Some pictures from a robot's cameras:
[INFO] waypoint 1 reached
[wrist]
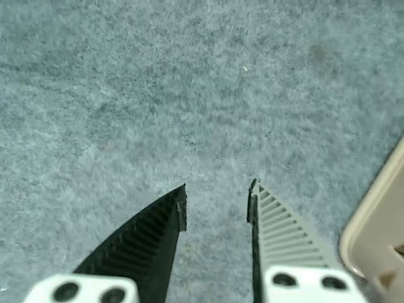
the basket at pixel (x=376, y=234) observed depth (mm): 141
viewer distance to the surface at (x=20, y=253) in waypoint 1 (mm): 158
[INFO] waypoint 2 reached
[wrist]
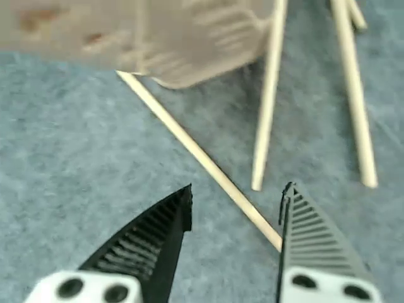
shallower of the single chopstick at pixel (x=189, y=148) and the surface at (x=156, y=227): surface at (x=156, y=227)
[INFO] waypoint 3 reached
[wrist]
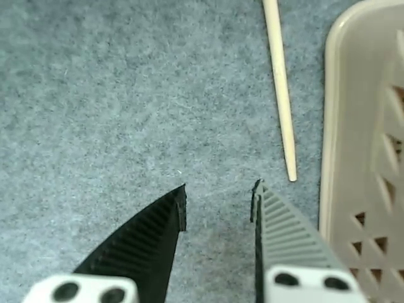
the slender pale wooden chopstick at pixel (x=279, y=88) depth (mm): 134
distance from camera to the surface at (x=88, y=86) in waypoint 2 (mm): 165
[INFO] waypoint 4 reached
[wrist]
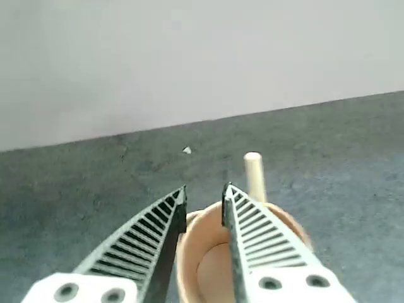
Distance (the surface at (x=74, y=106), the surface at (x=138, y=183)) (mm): 138
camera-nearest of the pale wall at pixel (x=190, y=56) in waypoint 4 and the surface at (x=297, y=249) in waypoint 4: surface at (x=297, y=249) in waypoint 4
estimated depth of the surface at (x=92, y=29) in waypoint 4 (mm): 322
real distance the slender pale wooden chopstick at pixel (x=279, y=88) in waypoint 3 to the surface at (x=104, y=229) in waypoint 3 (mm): 125
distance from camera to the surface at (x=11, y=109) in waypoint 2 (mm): 175
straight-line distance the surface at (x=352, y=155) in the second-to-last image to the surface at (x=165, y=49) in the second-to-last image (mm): 96
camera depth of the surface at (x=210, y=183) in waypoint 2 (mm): 162
